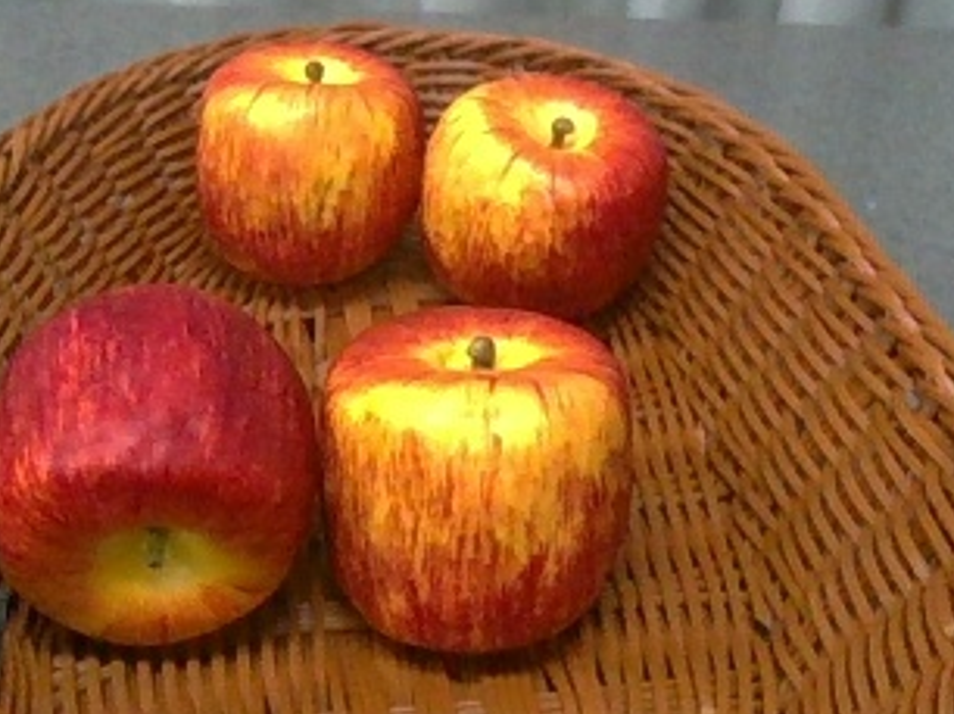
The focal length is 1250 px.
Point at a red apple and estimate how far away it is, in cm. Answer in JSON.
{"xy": [310, 129], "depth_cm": 35.6}
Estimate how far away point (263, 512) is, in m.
0.239
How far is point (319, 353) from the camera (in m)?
0.363
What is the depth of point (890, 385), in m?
0.278
